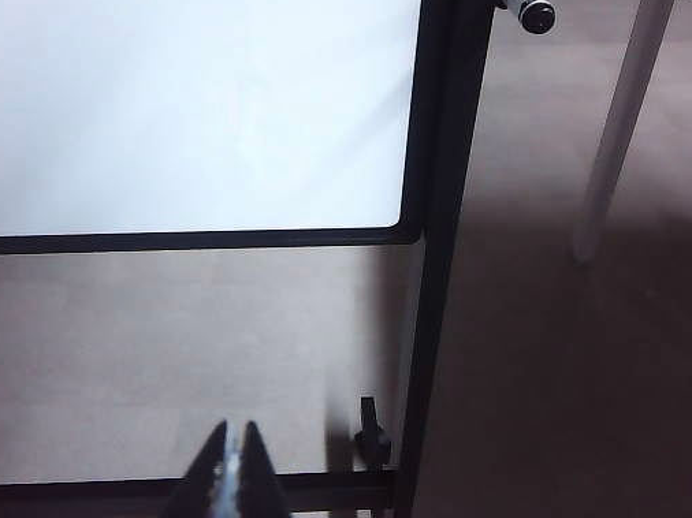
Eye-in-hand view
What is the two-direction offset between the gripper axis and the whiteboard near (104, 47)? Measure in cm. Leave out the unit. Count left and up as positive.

10.9, -3.8

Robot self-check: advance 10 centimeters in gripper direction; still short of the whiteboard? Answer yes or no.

yes

